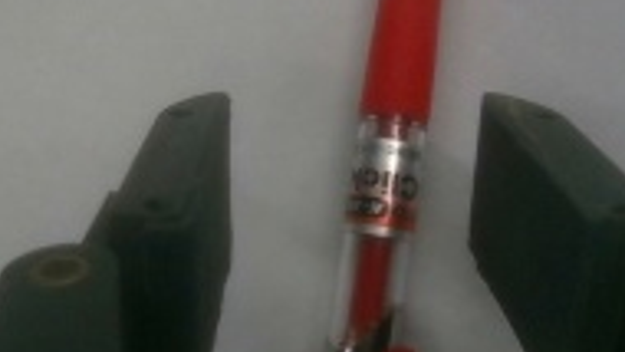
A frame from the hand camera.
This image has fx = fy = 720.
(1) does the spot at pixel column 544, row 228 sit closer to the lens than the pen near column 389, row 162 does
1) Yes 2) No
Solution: 1) Yes
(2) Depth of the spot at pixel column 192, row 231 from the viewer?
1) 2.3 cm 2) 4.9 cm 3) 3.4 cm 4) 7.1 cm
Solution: 4) 7.1 cm
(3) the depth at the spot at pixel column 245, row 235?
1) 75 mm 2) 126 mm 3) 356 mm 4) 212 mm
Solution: 2) 126 mm
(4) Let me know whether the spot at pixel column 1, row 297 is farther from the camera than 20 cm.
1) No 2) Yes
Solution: 1) No
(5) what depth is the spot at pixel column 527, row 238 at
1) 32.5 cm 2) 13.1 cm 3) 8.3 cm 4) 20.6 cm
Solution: 3) 8.3 cm
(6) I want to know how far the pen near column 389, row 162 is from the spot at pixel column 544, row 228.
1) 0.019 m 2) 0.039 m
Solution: 2) 0.039 m
